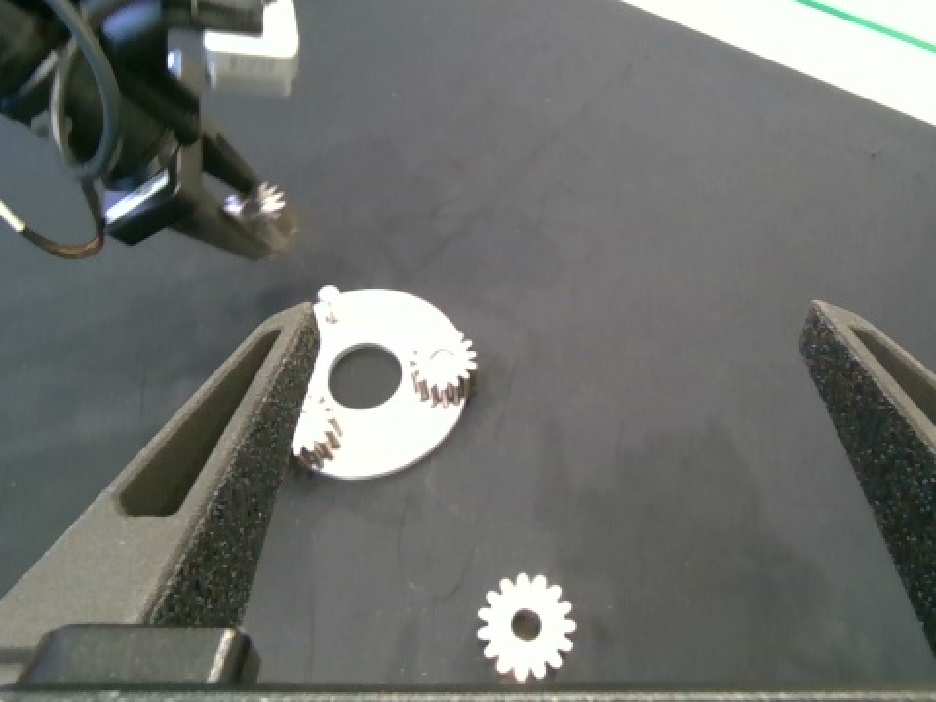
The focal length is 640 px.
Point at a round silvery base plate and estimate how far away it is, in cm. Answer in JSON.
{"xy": [387, 320], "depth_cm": 43.8}
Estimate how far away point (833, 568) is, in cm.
37.0
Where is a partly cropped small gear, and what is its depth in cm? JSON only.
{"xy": [525, 630], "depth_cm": 34.4}
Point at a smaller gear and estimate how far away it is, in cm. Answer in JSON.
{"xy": [318, 431], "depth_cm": 37.8}
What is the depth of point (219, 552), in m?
0.080
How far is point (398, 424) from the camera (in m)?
0.400
